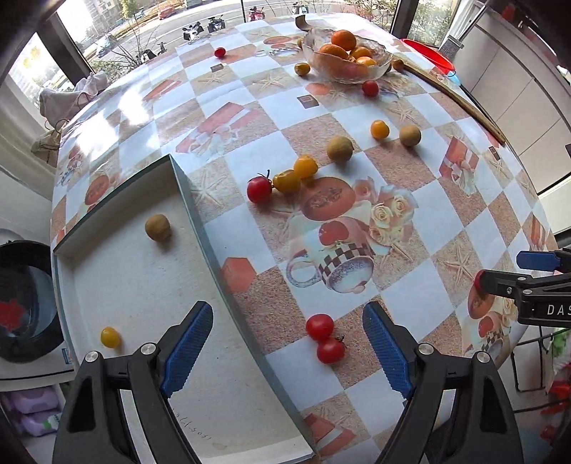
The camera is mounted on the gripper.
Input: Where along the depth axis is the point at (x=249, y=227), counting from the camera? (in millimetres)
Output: 192
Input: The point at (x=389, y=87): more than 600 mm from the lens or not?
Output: No.
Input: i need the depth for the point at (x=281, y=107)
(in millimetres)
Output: 226
